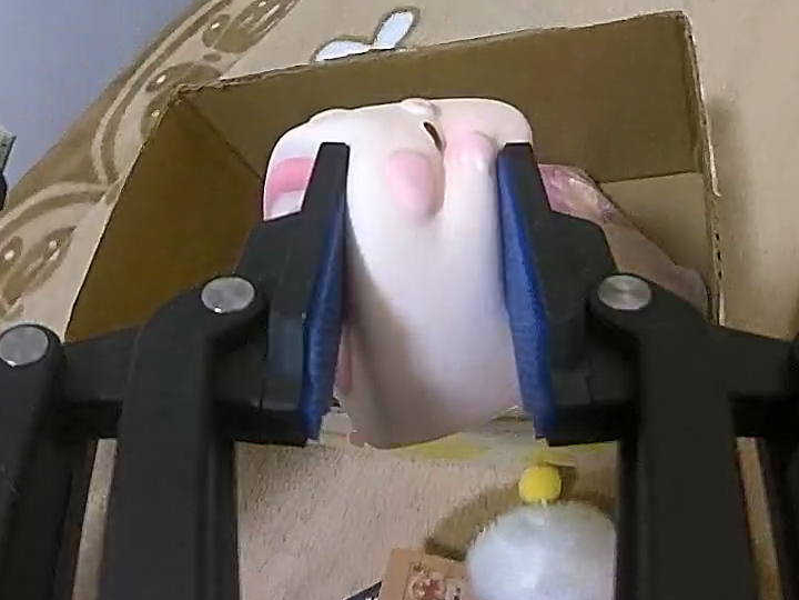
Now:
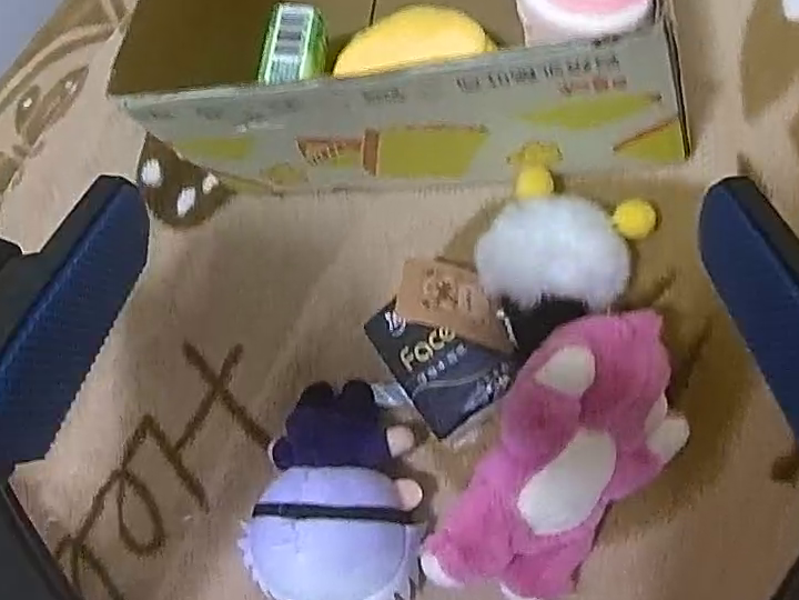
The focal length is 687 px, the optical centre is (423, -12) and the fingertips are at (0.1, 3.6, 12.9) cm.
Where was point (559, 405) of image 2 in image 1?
out of view
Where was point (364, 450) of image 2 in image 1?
out of view
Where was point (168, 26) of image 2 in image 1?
[138, 238]
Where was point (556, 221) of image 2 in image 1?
[559, 543]
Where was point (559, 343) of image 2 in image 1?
out of view
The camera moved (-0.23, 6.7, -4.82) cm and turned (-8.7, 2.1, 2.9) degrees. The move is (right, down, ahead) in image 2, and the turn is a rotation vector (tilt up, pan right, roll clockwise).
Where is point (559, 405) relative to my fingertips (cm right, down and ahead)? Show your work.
In image 1: out of view, so can't triangulate
Estimated depth ~ 18.6 cm
Right of the camera ~ 4.3 cm
Down from the camera ~ 13.2 cm
Offset = (right, down, depth) - fingertips = (4.3, 13.2, 18.6) - (0.1, 3.6, 12.9) = (4.2, 9.6, 5.7) cm
If I closed now, would that point be between the fingertips? no
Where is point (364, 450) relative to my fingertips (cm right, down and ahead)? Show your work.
In image 1: out of view, so can't triangulate
Estimated depth ~ 22.7 cm
Right of the camera ~ -2.4 cm
Down from the camera ~ 18.3 cm
Offset = (right, down, depth) - fingertips = (-2.4, 18.3, 22.7) - (0.1, 3.6, 12.9) = (-2.5, 14.7, 9.8) cm
If I closed now, would that point be between the fingertips? no
